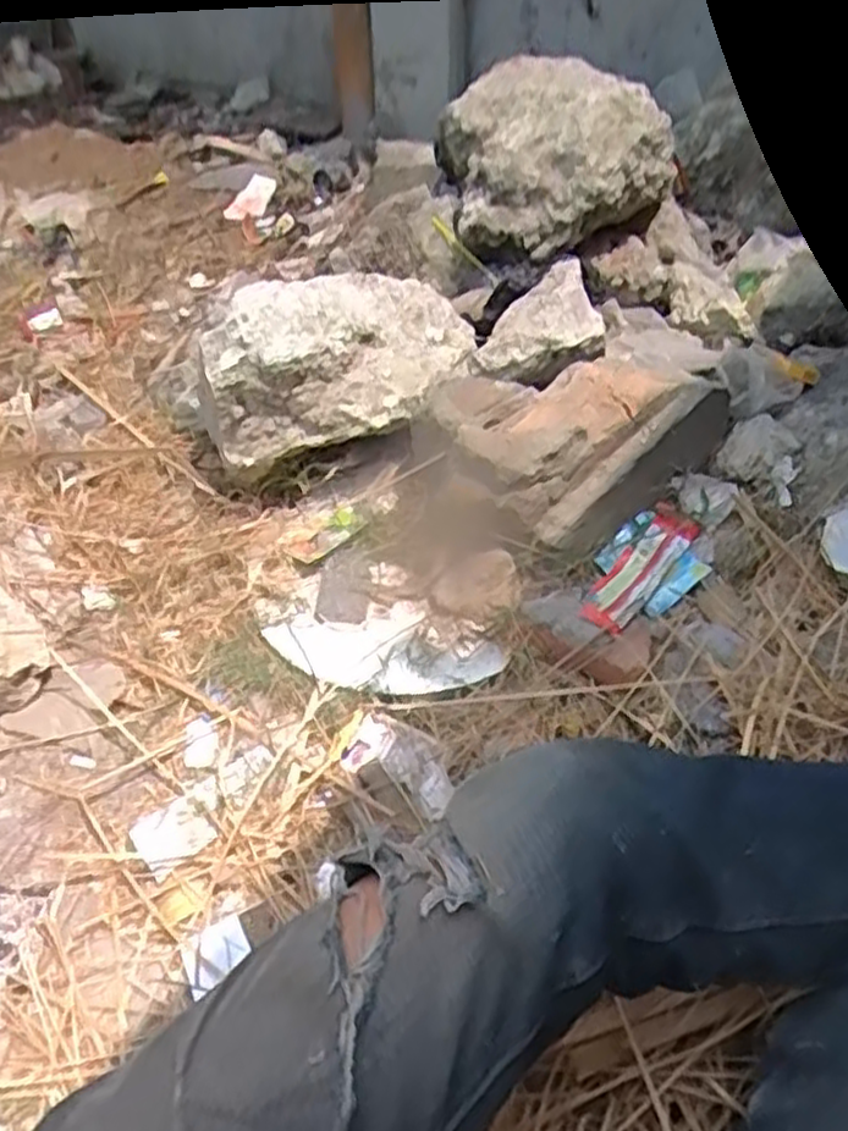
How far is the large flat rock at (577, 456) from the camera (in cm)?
104.2
